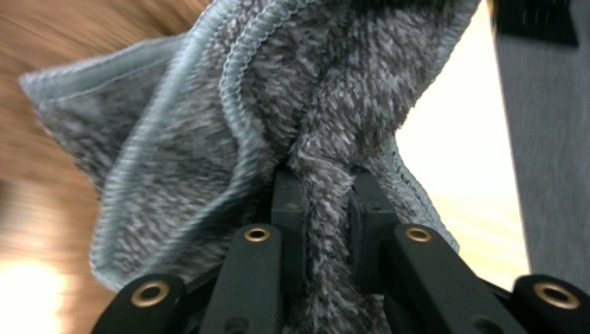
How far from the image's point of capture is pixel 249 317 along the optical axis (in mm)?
48

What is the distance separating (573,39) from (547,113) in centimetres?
42.7

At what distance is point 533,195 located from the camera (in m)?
0.899

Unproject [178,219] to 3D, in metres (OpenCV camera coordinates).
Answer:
(-0.035, 0.016, 0.090)

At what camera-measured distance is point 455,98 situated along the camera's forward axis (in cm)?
21.0

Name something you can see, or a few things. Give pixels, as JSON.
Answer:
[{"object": "grey cloth", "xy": [230, 125]}]

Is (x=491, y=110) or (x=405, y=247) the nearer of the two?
(x=405, y=247)

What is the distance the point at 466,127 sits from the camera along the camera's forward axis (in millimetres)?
200

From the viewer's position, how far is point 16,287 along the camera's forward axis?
0.145 meters

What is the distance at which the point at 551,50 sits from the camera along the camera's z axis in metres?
1.158

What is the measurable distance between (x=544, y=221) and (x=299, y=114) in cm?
107.6

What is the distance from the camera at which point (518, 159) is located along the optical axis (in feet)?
3.109

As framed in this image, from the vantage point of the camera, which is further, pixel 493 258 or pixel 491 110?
pixel 491 110

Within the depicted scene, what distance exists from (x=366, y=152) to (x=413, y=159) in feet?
0.349

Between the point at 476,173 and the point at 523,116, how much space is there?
1084mm

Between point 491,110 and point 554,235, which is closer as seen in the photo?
point 491,110

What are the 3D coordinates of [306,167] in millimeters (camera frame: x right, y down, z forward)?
(4, 0, 89)

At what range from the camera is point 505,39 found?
3.827 ft
